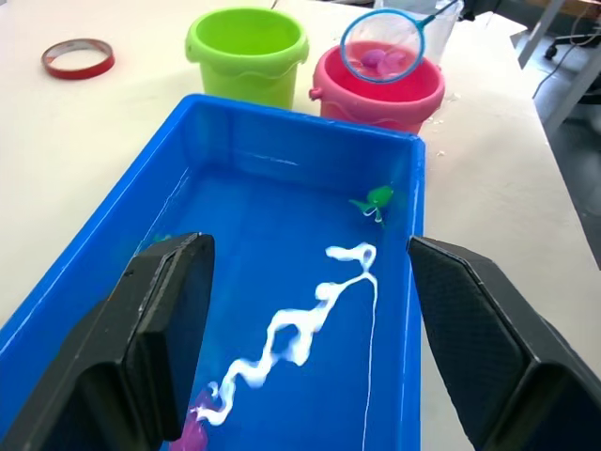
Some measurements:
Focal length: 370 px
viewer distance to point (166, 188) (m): 0.277
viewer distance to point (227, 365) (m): 0.214
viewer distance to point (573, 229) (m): 0.331
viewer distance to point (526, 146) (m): 0.415
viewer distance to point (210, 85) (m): 0.336
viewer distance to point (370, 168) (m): 0.292
